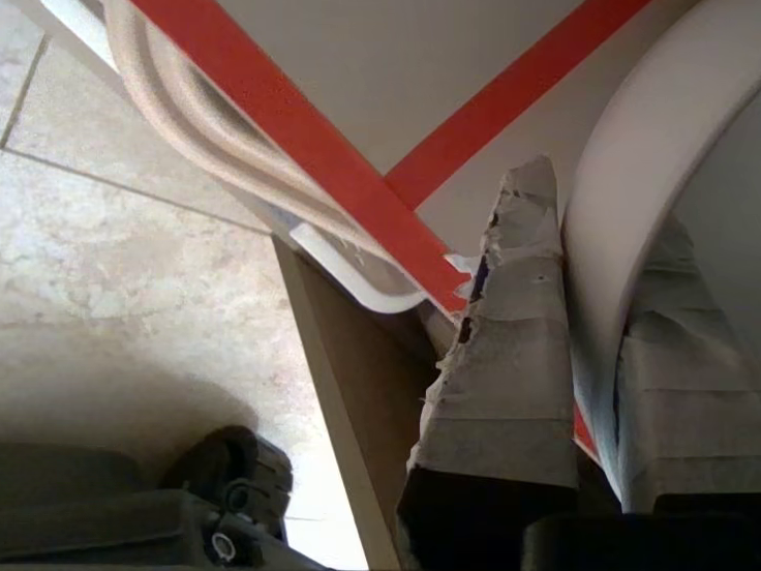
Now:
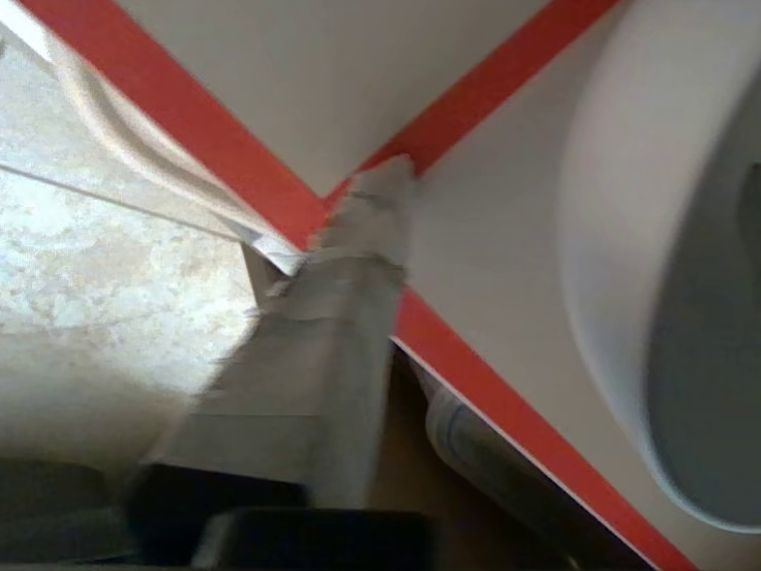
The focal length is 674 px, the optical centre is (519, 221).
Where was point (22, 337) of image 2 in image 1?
[60, 327]
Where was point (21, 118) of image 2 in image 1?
[61, 113]
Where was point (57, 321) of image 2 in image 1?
[93, 311]
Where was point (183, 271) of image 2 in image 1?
[214, 264]
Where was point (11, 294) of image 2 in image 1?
[50, 284]
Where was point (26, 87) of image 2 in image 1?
[66, 83]
